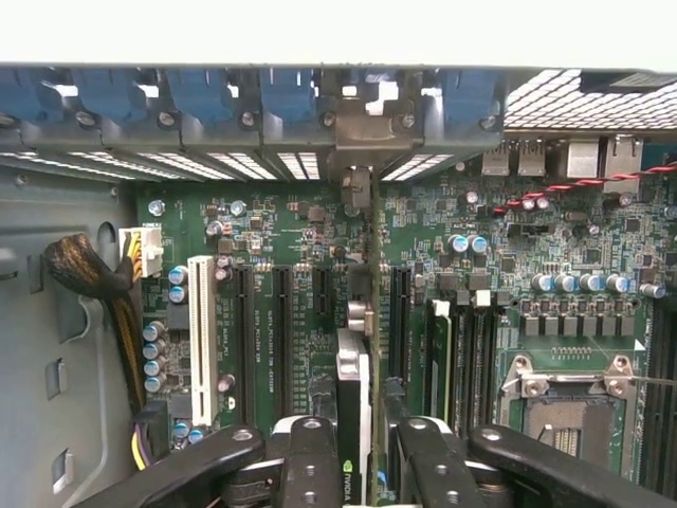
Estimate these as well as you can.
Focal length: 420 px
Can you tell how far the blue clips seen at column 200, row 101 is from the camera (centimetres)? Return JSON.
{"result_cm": 9.4}
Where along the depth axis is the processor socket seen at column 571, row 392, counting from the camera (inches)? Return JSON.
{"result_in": 9.0}
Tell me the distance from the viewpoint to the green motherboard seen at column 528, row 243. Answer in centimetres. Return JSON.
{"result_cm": 22.1}
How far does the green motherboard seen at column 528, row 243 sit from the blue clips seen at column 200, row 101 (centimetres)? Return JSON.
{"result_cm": 18.5}
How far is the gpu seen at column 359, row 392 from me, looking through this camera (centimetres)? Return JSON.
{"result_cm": 14.3}
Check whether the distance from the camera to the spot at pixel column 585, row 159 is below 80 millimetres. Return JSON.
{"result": false}
